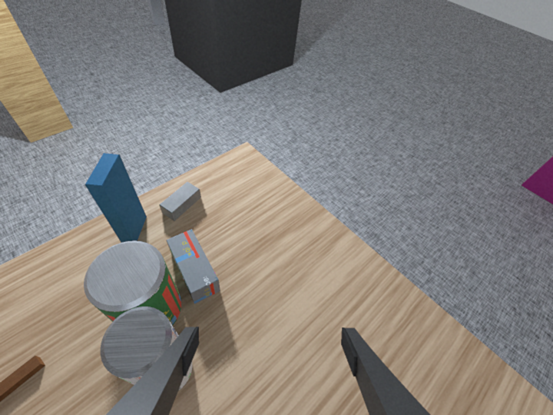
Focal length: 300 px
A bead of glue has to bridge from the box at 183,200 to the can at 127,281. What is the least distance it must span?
10 centimetres
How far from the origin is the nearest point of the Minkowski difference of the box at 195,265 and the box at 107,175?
5 centimetres
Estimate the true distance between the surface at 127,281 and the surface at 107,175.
13 centimetres
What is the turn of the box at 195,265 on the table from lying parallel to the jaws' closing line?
58°
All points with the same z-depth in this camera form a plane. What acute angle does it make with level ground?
38°
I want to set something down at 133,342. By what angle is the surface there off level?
0°
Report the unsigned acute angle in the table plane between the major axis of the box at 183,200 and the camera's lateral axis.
56°
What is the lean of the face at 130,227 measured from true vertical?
0°
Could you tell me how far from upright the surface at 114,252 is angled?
89°
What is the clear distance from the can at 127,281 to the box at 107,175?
6 centimetres
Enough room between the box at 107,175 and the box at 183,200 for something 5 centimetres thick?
nope
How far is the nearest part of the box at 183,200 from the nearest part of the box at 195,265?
5 centimetres
